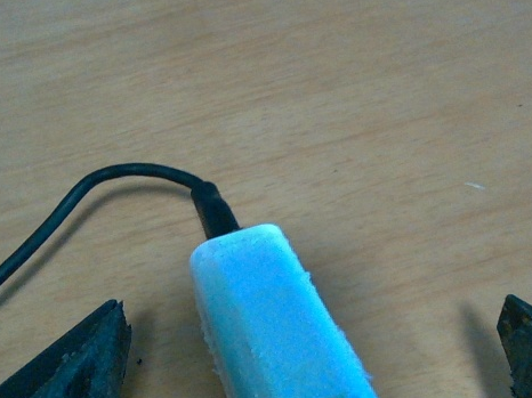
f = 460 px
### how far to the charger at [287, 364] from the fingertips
1.6 cm

